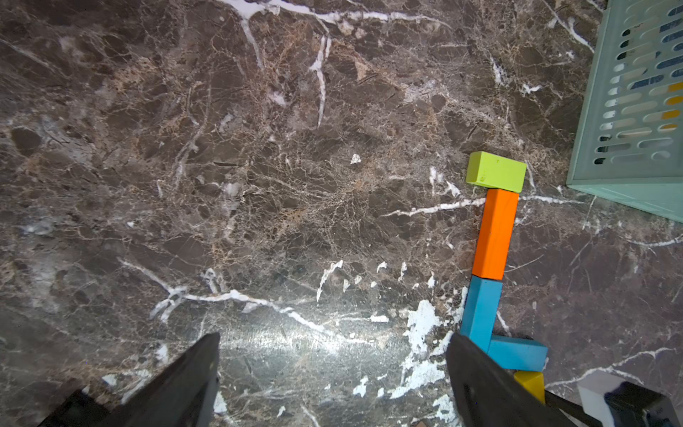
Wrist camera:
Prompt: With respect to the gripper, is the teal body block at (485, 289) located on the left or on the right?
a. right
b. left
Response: a

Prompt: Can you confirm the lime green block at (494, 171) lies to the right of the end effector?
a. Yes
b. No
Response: a

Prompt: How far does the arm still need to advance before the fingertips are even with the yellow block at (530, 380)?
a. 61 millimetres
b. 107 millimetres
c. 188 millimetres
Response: b

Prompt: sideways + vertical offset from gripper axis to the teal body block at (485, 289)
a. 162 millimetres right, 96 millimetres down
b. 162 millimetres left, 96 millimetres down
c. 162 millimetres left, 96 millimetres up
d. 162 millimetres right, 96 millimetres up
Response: a

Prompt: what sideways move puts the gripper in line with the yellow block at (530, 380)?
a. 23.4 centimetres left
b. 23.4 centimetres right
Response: b

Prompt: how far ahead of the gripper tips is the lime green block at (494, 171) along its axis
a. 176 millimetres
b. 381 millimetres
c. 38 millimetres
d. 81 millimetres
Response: a

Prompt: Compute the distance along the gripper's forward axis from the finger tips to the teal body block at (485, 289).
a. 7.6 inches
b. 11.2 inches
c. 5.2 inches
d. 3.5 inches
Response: c

